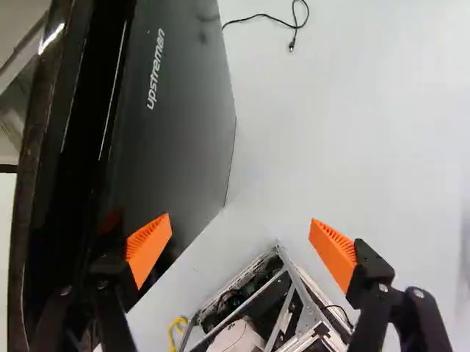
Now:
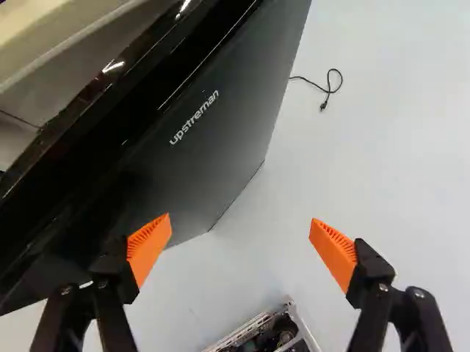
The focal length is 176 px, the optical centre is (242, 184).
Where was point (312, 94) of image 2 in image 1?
[278, 32]
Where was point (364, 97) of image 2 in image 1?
[334, 27]
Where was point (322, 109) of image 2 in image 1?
[291, 49]
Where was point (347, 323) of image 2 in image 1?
hidden
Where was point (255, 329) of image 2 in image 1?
[252, 272]
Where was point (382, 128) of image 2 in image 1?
[355, 61]
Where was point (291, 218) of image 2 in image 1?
[271, 170]
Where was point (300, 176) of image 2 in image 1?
[276, 127]
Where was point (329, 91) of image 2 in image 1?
[296, 26]
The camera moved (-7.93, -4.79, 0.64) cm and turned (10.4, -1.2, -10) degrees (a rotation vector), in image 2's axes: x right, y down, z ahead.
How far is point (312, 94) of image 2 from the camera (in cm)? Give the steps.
Same point in image 1: (278, 32)
Lens distortion: small
Without the rotation = (278, 32) rotated by (-10.4, 1.2, 10) degrees = (298, 87)
Disparity in x = 298 - 312 = -14 px
Pixels from centre = 298 - 242 = 56 px
Depth = (focal length · move right - pixels from centre · move ahead) / disparity = (176 · (-7.93) - 56 · 0.64) / (-14) = (-1395.68 - 35.84) / (-14) = -1431.52 / (-14) = 102.3 cm
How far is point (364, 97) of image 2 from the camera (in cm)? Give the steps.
Same point in image 1: (334, 27)
Lens distortion: too large to triangulate
Depth ≈ 100.1 cm
